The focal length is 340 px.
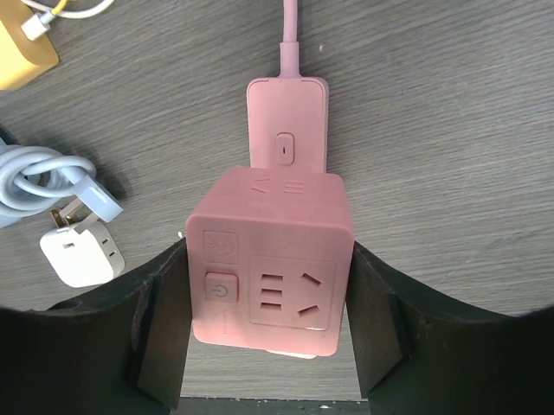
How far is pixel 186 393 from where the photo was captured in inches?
14.17

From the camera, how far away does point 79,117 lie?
0.820 ft

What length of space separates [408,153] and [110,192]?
225 millimetres

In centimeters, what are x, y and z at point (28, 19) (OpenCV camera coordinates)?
(-15.8, -11.9, 21.3)

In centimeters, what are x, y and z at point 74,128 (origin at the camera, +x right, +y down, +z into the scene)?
(-15.5, -6.0, 25.5)

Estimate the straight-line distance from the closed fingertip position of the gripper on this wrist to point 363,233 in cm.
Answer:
10.4

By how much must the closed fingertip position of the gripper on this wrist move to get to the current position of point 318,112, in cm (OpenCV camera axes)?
(2.5, -6.8, 3.2)

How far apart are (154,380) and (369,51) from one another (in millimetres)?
185

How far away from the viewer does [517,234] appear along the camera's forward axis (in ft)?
0.683

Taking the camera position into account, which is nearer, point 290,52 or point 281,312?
point 281,312

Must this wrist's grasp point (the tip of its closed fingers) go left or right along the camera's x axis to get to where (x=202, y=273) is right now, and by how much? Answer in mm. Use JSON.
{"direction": "left", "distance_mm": 25}

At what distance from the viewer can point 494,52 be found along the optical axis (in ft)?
0.568

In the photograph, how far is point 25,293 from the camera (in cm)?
35.6

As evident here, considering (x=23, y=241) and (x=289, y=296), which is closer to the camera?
(x=289, y=296)

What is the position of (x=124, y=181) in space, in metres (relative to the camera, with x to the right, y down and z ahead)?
(-0.121, -0.020, 0.264)

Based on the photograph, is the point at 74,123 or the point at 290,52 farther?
the point at 74,123

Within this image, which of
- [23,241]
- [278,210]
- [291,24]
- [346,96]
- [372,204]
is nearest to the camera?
[278,210]

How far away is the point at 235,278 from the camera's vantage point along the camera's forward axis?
122 millimetres

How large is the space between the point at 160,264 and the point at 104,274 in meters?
0.213

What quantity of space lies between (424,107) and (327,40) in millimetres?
67

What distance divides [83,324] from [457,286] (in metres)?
0.237

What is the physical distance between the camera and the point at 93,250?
11.07 inches

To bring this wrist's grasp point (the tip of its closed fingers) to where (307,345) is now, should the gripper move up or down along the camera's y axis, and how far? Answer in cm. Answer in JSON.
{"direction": "down", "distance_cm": 3.5}

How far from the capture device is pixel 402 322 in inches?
3.04

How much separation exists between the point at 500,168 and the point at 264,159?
0.138m

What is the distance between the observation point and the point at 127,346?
7.7 cm

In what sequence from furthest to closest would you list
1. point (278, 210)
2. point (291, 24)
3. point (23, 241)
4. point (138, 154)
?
point (23, 241) > point (138, 154) > point (291, 24) > point (278, 210)
